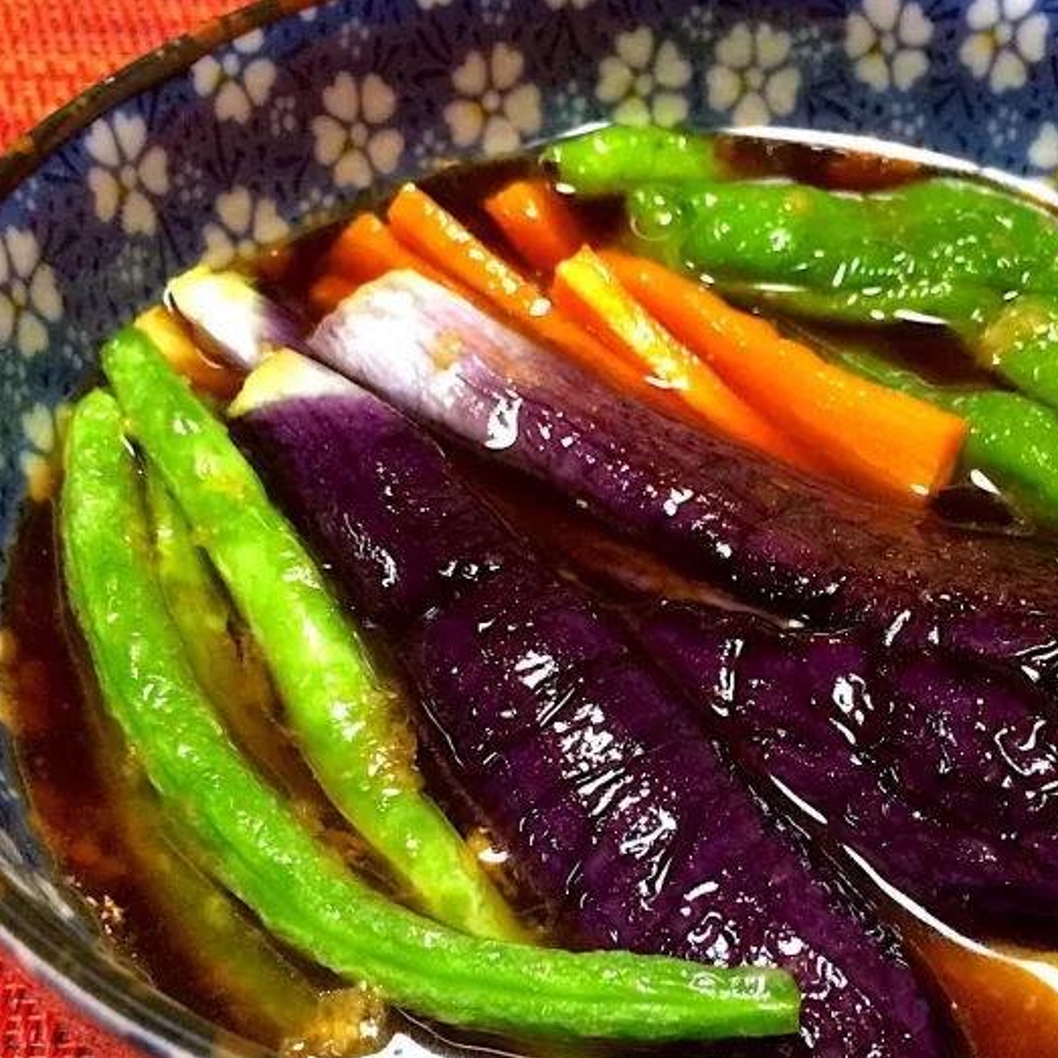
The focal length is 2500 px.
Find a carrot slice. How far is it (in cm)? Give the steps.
Position in the image: (804, 387)
Opposite edges: (601, 257), (945, 480)
Apparent size = sqrt((945 - 601)**2 + (480 - 257)**2) = 410 px
Physical size ~ 4.5 cm
Distance = focal length * physical size / apparent size = 2500 * 4.5 / 410 = 27.4 cm
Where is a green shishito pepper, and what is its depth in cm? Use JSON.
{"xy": [970, 292], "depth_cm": 28.6}
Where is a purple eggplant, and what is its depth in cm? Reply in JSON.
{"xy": [856, 549], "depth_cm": 24.7}
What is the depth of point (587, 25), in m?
0.300
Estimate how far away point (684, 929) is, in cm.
22.0
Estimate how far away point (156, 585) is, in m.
0.250
